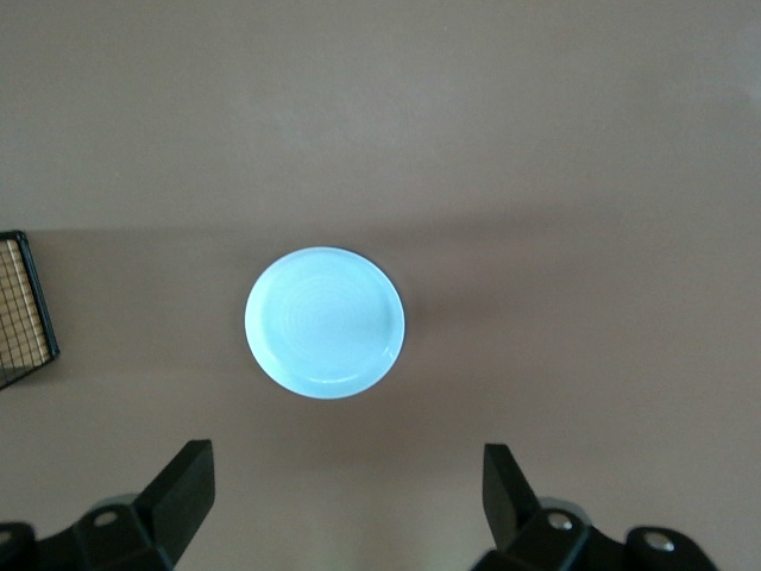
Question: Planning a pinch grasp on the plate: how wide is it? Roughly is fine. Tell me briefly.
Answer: 18 cm

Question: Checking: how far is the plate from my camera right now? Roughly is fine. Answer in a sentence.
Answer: That's 54 cm.

